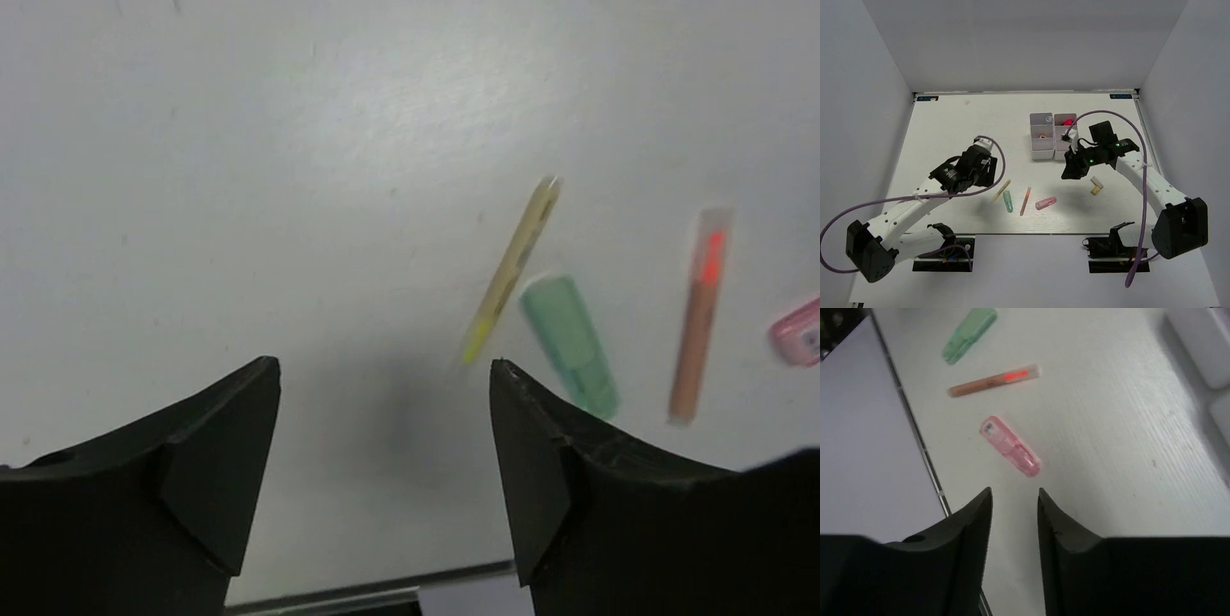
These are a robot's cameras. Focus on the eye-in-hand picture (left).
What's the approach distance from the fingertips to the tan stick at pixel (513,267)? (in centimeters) 10.4cm
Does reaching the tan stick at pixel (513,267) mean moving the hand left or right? right
